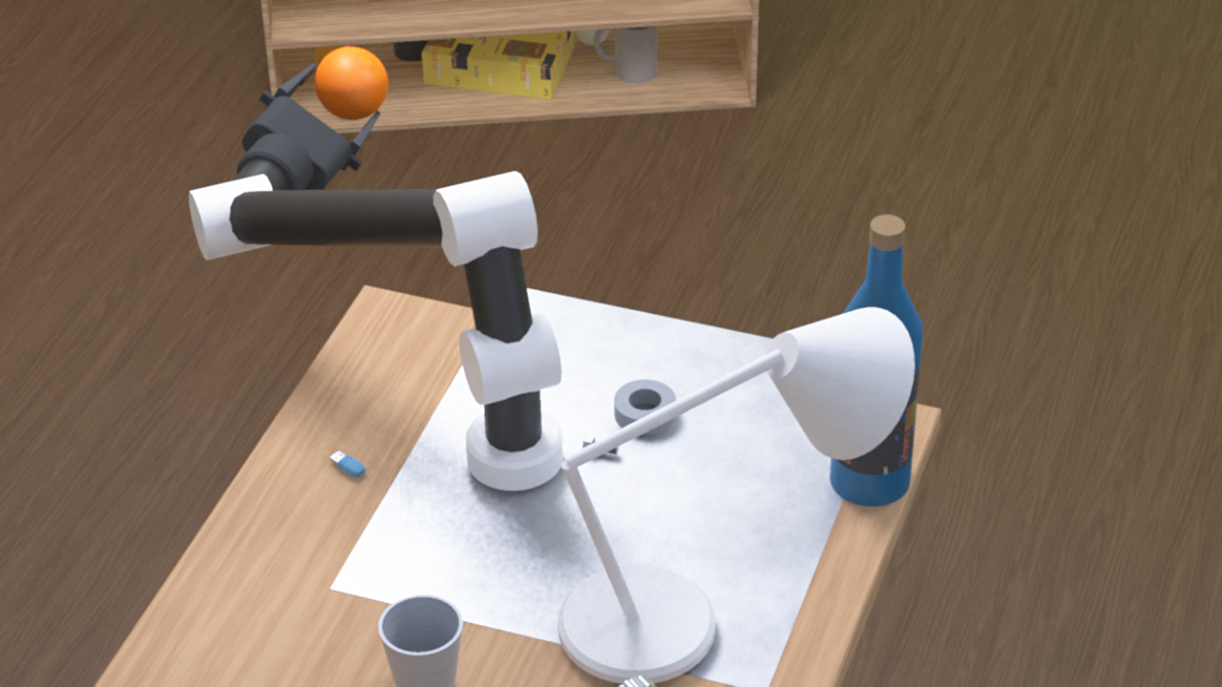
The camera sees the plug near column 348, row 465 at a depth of 250 cm.
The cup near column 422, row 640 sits 230 cm from the camera.
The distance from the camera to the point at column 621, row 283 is 403 cm.
